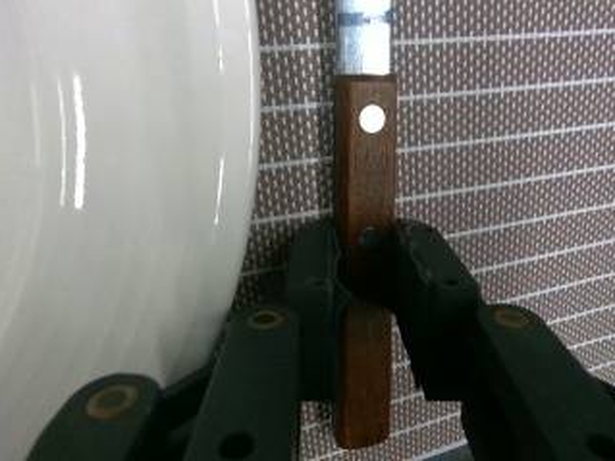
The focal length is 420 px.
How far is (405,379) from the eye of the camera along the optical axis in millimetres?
124

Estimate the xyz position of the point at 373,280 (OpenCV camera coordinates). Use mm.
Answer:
(14, 11, 90)

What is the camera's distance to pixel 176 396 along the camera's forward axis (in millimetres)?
62

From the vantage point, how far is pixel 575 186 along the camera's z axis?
12.2cm

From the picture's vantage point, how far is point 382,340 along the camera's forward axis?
0.093 meters

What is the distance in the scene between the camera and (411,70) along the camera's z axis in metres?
0.100

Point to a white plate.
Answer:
[64,238]

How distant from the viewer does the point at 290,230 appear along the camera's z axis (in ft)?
0.332

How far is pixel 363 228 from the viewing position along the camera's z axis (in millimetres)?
87

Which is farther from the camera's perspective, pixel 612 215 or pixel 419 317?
pixel 612 215

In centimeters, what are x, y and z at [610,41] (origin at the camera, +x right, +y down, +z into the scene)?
(8.5, -5.3, 11.2)

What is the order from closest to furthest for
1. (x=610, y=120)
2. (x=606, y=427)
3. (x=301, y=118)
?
(x=606, y=427) → (x=301, y=118) → (x=610, y=120)

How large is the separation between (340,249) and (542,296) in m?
0.082

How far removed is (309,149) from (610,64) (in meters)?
0.091

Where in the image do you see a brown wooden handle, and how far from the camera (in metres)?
[363,172], 0.083 metres

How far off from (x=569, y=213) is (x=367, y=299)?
79 millimetres

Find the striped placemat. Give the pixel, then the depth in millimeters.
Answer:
(544, 143), 115 millimeters

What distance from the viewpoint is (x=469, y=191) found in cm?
11.3

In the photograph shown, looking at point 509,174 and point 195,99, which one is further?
point 509,174

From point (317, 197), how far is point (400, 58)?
0.039 m
